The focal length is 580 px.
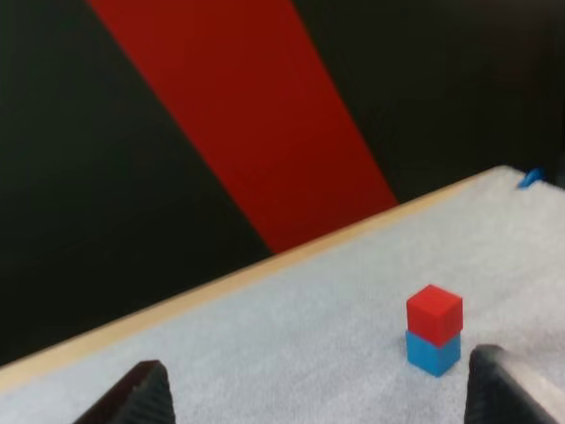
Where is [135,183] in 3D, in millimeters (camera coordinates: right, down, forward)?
(-244, -48, 974)

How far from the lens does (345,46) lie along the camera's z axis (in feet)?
3.457

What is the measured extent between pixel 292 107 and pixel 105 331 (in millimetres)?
525

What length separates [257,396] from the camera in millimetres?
593

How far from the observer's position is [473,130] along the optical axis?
4.183 feet

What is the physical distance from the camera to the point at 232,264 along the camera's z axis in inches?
44.11

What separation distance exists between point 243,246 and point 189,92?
0.313 meters

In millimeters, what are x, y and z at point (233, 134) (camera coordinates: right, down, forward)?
(-85, -137, 1031)

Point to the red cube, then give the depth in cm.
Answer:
(435, 313), 52.8 cm

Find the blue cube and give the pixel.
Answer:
(433, 352)

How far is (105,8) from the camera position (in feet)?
2.804

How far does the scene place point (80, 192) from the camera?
935 millimetres

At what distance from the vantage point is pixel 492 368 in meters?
0.089

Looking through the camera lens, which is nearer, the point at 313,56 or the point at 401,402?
the point at 401,402

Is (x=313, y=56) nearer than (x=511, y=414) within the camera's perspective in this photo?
No

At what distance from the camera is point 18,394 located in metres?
0.664

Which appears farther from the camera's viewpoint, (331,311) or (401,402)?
(331,311)

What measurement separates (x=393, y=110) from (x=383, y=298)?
0.565 m

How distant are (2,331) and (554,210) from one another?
0.859 m
